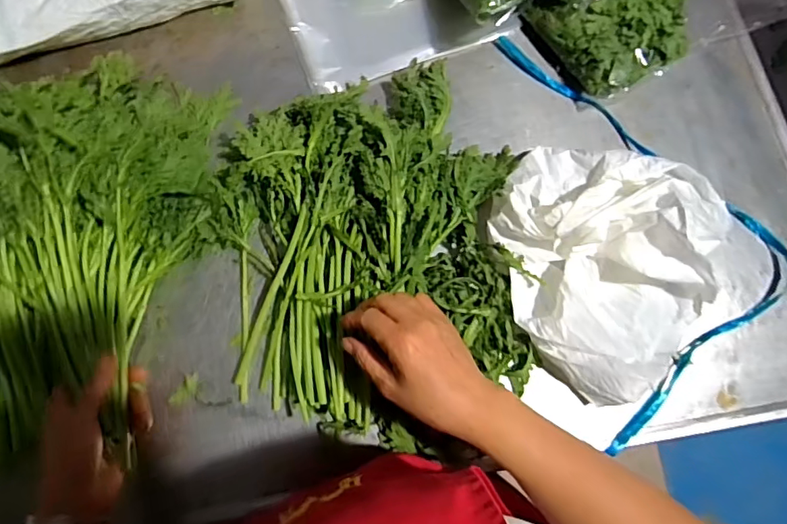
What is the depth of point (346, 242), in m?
0.476
